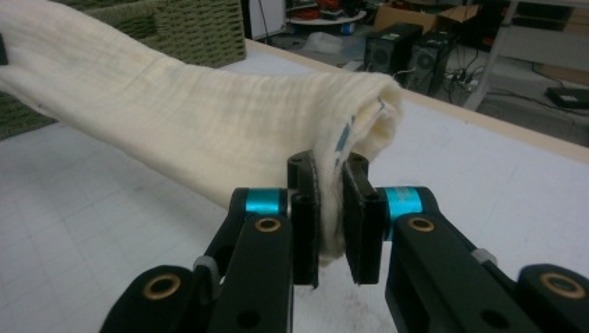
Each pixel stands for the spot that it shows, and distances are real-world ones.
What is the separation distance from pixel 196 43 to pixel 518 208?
1.575ft

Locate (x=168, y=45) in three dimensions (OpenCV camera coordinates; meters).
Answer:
(-0.189, -0.183, 0.454)

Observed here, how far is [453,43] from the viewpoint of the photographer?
5.649 feet

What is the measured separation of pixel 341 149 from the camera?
0.10m

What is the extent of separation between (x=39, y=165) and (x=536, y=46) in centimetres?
193.7

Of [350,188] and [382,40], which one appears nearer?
[350,188]

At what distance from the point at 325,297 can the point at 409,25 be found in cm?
193.8

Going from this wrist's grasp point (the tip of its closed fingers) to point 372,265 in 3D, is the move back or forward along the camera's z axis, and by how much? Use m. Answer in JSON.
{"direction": "back", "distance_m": 0.030}

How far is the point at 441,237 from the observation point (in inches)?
2.48

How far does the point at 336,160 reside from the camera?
3.80 inches

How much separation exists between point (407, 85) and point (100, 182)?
5.607ft

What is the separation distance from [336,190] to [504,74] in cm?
257.5

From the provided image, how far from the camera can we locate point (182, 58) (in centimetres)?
47.9

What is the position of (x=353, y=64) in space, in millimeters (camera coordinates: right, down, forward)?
(368, -629, 1867)

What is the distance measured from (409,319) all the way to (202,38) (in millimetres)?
516

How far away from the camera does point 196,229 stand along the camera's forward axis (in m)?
0.25

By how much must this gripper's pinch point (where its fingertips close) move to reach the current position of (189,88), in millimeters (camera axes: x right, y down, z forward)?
(-70, -52, 65)

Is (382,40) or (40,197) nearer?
(40,197)

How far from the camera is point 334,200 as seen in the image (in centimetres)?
9.3

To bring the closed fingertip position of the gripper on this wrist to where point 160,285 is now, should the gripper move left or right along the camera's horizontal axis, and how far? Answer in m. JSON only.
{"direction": "left", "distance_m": 0.033}

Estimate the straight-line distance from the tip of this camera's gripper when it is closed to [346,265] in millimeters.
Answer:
136

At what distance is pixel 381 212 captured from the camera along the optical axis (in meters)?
0.08

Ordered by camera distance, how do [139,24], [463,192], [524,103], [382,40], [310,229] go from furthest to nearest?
[524,103]
[382,40]
[139,24]
[463,192]
[310,229]

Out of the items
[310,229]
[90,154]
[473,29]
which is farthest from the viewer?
[473,29]

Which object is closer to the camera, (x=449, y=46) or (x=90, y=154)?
(x=90, y=154)

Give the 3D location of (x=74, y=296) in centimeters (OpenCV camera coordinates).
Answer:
(-15.4, 9.2, 21.0)

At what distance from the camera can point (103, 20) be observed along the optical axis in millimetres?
385
